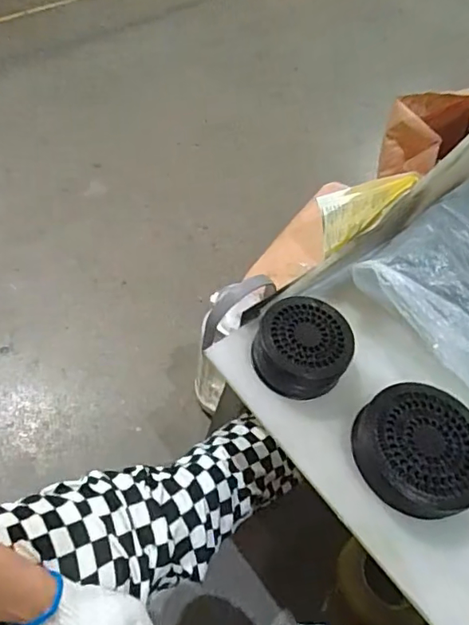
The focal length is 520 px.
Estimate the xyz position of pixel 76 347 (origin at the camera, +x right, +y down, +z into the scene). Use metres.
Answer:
(-0.317, 0.067, 1.039)

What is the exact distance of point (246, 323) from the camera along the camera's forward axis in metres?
0.64

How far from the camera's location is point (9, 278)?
110.5 centimetres

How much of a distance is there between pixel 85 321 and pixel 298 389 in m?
0.62

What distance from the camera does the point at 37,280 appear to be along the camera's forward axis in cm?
110.6

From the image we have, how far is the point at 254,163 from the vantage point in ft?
4.67

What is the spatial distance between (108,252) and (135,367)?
11.26 inches

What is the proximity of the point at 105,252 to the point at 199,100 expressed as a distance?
0.67 m

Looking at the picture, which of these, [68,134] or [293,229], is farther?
[68,134]

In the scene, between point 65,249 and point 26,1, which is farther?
point 26,1

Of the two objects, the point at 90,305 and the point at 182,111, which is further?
the point at 182,111

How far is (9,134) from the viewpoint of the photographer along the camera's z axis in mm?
1408

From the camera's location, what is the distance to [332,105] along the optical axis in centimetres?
149.8

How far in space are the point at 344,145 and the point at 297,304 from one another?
98.6 cm

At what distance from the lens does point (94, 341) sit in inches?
41.34

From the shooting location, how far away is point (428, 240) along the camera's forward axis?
1.989 ft

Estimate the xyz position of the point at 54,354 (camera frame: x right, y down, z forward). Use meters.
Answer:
(-0.357, 0.080, 1.025)

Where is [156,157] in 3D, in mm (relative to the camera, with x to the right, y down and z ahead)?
(-212, -424, 1365)

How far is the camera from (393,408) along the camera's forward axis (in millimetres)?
548

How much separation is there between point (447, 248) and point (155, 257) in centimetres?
70.7

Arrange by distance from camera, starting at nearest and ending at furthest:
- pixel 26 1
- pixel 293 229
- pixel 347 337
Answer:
1. pixel 347 337
2. pixel 293 229
3. pixel 26 1

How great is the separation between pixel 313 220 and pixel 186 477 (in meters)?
0.62

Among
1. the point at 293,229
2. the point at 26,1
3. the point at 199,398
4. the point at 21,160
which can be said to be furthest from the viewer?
the point at 26,1
